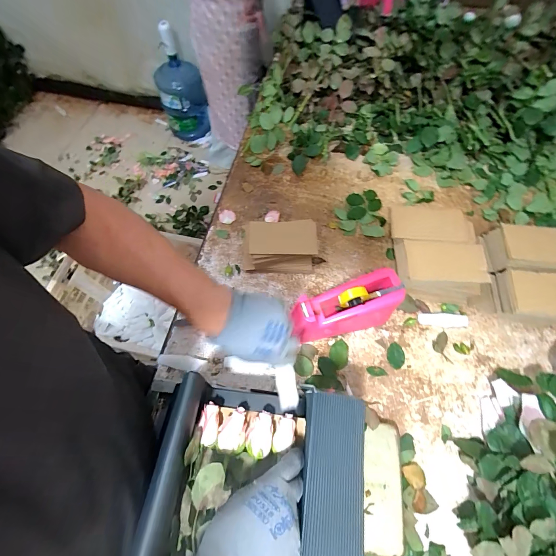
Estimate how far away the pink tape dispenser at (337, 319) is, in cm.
55.7
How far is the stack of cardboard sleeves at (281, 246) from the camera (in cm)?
63.9
